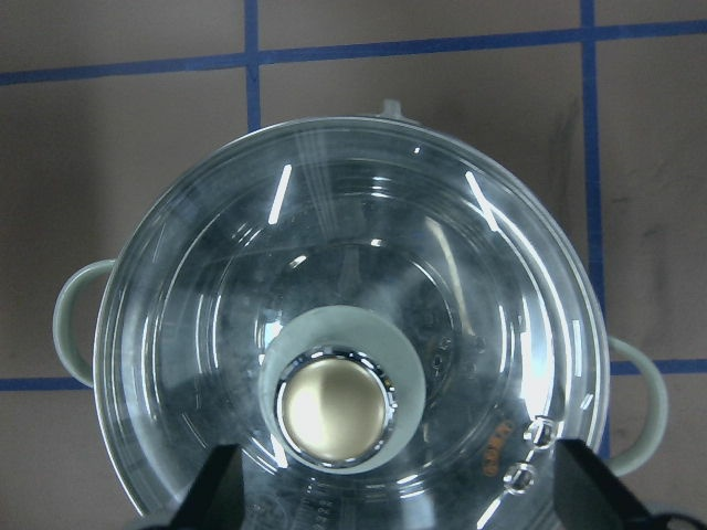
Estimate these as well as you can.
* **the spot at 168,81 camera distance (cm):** 38.2
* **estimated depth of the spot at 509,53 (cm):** 36.4
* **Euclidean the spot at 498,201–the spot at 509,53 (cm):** 17.7
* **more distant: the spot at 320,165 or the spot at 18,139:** spot at 18,139
